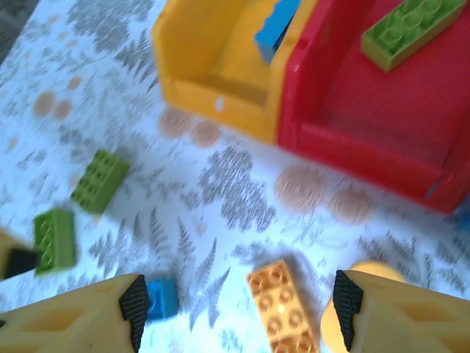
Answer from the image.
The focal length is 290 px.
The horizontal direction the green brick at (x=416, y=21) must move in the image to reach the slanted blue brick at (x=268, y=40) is left.
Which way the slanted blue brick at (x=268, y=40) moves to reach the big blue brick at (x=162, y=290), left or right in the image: left.
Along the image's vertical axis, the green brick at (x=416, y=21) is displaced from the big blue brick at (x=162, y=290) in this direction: up.
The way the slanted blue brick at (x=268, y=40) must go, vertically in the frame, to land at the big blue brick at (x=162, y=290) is down.
